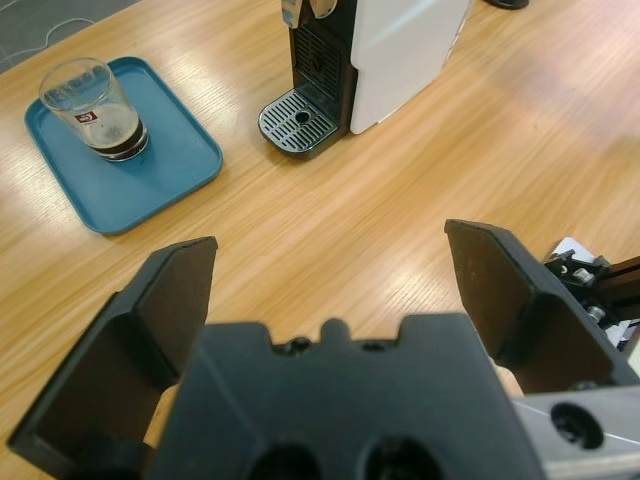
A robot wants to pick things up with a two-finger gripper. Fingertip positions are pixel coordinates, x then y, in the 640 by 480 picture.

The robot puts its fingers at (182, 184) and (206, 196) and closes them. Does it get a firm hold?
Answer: Yes

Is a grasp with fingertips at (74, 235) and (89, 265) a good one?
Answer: No

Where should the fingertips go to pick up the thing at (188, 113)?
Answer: [[149, 198], [164, 223]]

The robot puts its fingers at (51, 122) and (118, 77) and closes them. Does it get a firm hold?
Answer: Yes

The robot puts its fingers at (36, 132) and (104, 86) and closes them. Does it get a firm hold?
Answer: No

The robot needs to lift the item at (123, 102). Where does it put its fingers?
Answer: [[58, 131], [132, 89]]

